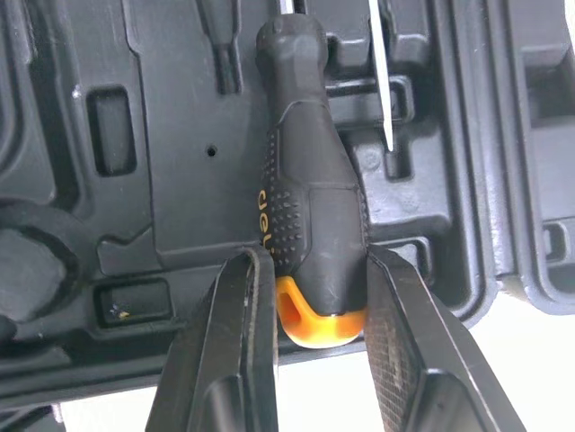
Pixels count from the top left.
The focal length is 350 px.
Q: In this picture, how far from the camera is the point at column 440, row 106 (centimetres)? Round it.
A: around 12 cm
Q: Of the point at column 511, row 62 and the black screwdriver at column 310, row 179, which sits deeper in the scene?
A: the point at column 511, row 62
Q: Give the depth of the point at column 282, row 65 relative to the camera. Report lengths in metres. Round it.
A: around 0.10 m
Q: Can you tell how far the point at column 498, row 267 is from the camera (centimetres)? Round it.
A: around 11 cm
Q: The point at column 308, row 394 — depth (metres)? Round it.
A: around 0.13 m
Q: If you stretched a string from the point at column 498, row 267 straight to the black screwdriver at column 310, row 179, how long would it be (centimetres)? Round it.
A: around 7 cm
